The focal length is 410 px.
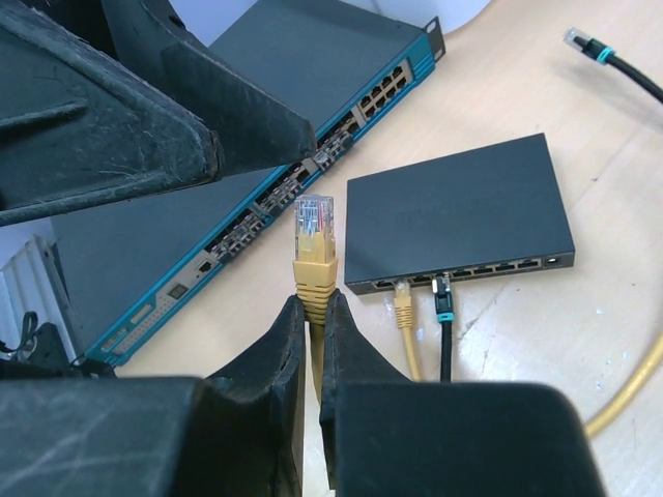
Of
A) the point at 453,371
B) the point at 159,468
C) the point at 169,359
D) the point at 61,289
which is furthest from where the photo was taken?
the point at 61,289

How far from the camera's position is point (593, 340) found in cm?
24.8

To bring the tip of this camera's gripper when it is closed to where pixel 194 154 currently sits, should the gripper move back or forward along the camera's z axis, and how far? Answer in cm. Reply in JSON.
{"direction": "back", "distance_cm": 5.4}

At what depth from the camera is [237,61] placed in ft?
1.642

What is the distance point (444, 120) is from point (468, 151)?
71 mm

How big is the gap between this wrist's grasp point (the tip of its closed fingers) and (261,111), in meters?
0.072

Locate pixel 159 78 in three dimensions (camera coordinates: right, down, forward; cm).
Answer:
(-6.8, -6.8, 15.8)

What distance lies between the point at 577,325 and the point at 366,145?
244mm

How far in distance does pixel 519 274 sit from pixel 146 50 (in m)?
0.257

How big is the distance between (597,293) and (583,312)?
0.050 ft

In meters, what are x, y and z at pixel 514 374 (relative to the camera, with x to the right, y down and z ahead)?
(0.115, 0.078, 0.258)

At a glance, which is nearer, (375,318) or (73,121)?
(73,121)

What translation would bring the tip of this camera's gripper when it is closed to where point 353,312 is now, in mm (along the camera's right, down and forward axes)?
(21, 29, 178)

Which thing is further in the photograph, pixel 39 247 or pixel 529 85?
pixel 39 247

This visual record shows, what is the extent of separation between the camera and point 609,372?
0.237m

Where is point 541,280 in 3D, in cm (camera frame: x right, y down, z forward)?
(14.1, 2.0, 27.7)

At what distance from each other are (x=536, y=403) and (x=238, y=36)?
590mm

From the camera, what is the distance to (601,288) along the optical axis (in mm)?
259

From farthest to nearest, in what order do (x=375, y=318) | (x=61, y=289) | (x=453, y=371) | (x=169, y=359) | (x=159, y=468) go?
(x=61, y=289) > (x=169, y=359) > (x=375, y=318) > (x=453, y=371) > (x=159, y=468)

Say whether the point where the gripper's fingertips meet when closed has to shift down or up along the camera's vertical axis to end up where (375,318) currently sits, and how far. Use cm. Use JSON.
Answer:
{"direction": "down", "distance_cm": 3.2}

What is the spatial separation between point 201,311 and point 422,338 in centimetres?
21.8

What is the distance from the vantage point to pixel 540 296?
27.2 cm

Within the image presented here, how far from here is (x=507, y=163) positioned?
0.300m

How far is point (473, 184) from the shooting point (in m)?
0.304

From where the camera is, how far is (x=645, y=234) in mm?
262

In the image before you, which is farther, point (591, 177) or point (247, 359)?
point (591, 177)

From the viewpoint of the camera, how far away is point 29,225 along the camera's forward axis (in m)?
0.599
